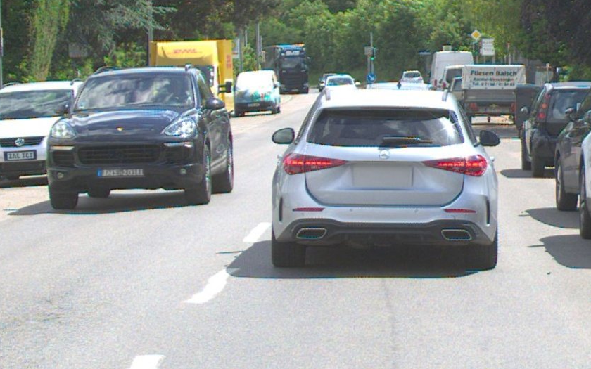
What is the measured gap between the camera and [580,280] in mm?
18396

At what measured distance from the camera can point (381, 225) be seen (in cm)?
1795

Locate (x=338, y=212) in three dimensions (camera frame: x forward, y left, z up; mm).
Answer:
(18145, -322, -211)

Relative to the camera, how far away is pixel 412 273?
1866 cm

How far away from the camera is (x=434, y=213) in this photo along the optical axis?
18.0m

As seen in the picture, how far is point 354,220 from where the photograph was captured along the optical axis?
17986mm

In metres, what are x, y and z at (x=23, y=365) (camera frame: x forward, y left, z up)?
(12.92, 1.44, -0.96)

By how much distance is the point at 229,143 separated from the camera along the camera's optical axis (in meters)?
29.9

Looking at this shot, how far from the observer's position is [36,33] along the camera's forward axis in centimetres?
5615

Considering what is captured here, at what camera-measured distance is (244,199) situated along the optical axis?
1168 inches

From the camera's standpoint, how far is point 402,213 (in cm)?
1796

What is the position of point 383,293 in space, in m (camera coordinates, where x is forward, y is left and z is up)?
(17.03, -0.62, -0.77)
